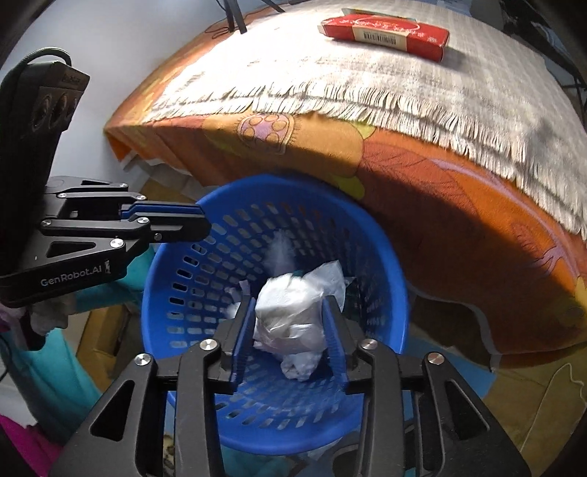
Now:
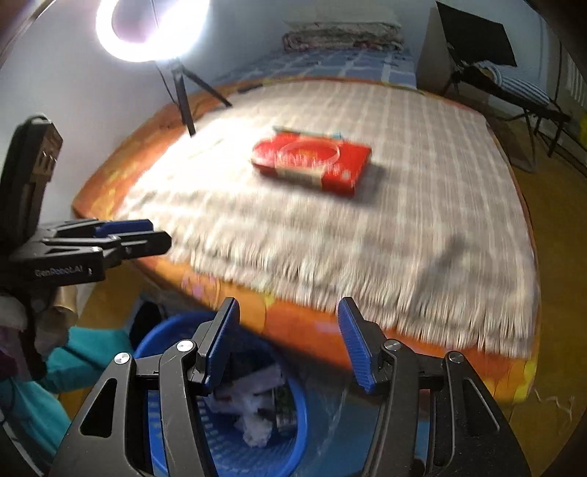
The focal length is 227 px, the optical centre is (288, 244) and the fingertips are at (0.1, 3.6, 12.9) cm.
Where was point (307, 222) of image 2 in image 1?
[398, 70]
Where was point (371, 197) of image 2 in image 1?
[458, 66]
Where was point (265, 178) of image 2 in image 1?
[340, 42]
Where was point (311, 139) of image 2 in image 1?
[387, 17]
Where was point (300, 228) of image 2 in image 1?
[390, 73]
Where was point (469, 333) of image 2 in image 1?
[573, 217]
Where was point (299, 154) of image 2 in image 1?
[378, 23]
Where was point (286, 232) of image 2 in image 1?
[375, 75]
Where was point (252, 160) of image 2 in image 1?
[324, 24]
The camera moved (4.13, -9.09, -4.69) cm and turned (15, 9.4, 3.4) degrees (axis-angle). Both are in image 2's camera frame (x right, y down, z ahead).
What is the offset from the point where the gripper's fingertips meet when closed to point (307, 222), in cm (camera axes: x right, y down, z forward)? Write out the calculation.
Same point in image 1: (398, 70)
Lens distortion: too large to triangulate
Depth by eye ≈ 22.9 cm
Right of the camera = (x − centre x) × depth / focal length = (307 − 288) × 22.9 / 227 = 1.9 cm
Down from the camera = (y − centre y) × depth / focal length = (222 − 244) × 22.9 / 227 = -2.2 cm
From the fingertips = (right, down, depth) − fingertips = (1.9, -2.2, 22.9) − (0.1, 3.6, 12.9) = (1.8, -5.8, 10.0) cm
Would closing now pinch that exact spot? no
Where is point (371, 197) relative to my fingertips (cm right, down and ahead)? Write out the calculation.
Same point in image 1: (458, 66)
Lens distortion: too large to triangulate
Depth by eye ≈ 23.1 cm
Right of the camera ≈ 9.0 cm
Down from the camera ≈ -5.1 cm
From the fingertips = (right, down, depth) − fingertips = (9.0, -5.1, 23.1) − (0.1, 3.6, 12.9) = (8.9, -8.7, 10.2) cm
Would closing now pinch that exact spot? no
